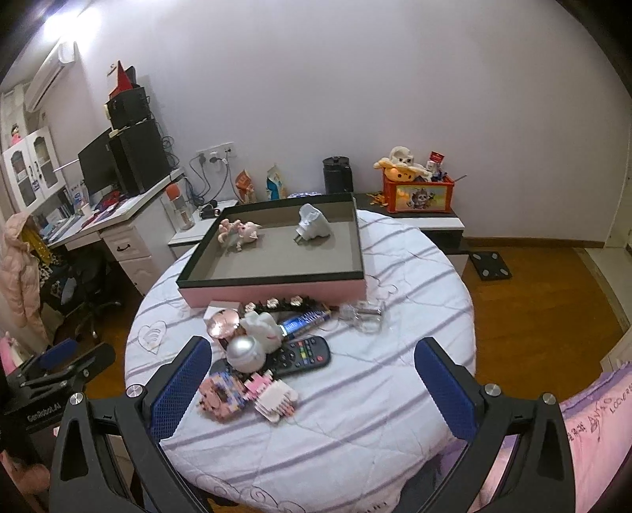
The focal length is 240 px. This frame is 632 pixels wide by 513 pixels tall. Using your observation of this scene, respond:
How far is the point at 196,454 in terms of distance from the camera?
191 millimetres

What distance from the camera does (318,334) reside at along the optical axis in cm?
30.1

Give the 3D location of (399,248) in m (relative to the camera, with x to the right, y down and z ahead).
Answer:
(0.151, -0.038, 0.397)

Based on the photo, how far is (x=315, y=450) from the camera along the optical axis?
0.19 metres

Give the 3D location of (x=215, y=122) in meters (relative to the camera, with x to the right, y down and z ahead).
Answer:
(-0.513, -0.790, 1.057)

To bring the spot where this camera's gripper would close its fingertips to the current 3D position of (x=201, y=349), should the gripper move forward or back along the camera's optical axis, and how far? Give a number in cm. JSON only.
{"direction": "back", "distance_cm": 3.1}

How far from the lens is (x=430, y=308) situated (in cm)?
29.8

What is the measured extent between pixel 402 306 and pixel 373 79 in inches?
43.59

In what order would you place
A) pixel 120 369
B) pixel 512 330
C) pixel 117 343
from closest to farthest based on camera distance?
pixel 512 330 → pixel 120 369 → pixel 117 343

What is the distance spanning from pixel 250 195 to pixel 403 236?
102.0 cm

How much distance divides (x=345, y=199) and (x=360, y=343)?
29.7 centimetres

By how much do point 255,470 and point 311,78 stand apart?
1317mm

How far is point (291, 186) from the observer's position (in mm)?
1284

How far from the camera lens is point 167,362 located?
0.29 m

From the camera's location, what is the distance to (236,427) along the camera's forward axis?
0.22 meters

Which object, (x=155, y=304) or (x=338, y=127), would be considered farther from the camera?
(x=338, y=127)

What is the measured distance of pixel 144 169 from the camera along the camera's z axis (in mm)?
958

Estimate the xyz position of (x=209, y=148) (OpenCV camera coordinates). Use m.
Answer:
(-0.565, -0.677, 1.153)

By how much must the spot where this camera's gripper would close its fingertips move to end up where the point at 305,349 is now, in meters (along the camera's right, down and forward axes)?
(-0.008, 0.057, 0.150)

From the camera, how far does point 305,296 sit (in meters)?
0.32

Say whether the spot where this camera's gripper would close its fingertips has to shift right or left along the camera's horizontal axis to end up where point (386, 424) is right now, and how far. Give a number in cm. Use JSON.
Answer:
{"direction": "right", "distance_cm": 7.4}

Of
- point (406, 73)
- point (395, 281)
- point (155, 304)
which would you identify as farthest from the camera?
point (406, 73)

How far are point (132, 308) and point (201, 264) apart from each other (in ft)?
5.08

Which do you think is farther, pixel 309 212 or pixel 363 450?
pixel 309 212

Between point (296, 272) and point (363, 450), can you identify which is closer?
point (363, 450)

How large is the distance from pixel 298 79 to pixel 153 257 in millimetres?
1116

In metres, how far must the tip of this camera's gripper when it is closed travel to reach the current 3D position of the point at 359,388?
0.15
